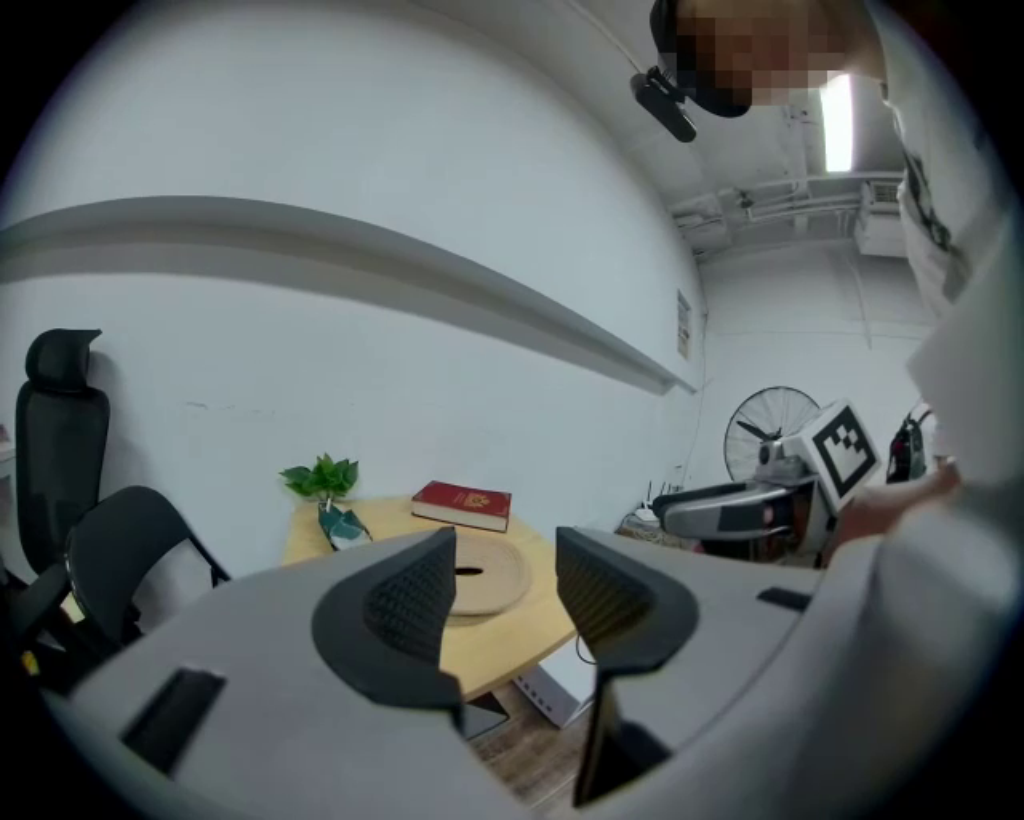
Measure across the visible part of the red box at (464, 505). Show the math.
Actual span ≈ 28.0 cm
Edges: (413, 497), (510, 513)
Apparent span = √((510 - 413)² + (513 - 497)²) = 98 px
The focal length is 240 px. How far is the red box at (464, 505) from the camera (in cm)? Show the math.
Depth = focal length × actual span / apparent span = 240 × 28.0 / 98 = 68.6 cm
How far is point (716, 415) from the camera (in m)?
2.163
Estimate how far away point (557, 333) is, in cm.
110.0
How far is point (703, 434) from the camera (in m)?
2.244
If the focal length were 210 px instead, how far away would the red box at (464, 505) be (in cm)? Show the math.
Depth = focal length × actual span / apparent span = 210 × 28.0 / 98 = 60.0 cm
